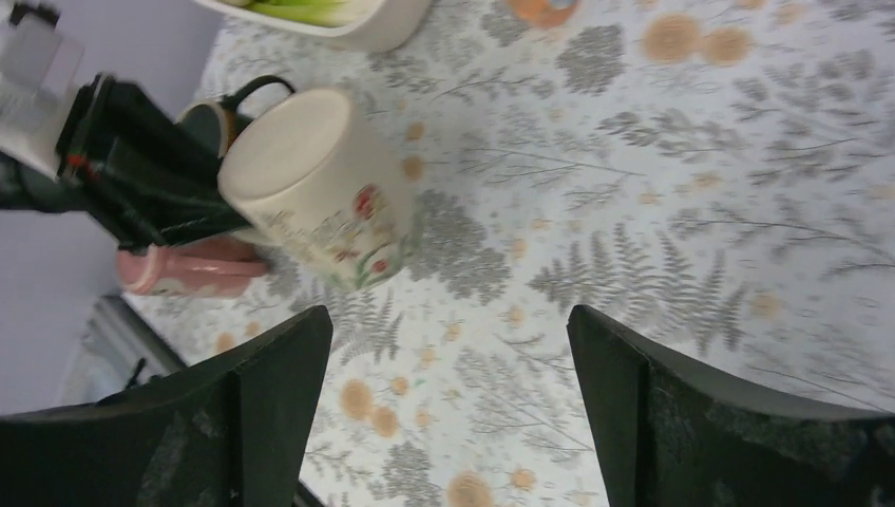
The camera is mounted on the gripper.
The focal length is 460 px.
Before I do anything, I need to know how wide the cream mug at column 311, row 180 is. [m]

I'd estimate 0.096 m.

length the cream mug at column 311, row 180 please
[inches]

It's 5.6 in long.

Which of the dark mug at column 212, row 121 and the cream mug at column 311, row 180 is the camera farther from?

Probably the dark mug.

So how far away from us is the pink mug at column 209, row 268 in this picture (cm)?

About 49.8 cm.

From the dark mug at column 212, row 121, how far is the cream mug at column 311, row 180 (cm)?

Around 25.0 cm.

